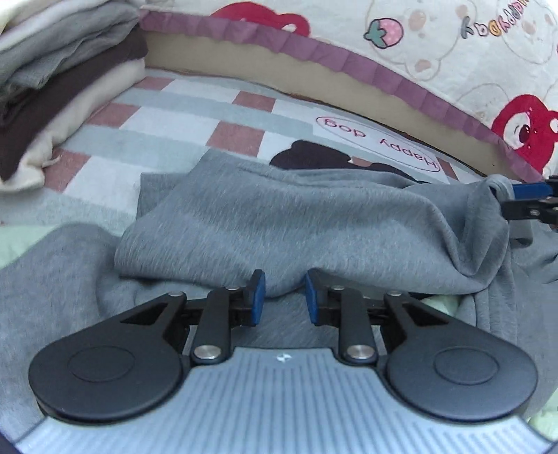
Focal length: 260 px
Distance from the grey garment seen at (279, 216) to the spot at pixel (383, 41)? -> The distance is about 44.1 cm.
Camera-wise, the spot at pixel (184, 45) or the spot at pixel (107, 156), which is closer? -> The spot at pixel (107, 156) is in front.
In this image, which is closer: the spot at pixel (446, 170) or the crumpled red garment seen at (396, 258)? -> I don't see a crumpled red garment.
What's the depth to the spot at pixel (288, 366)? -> Depth: 5.9 cm.
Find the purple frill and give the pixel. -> (401, 88)
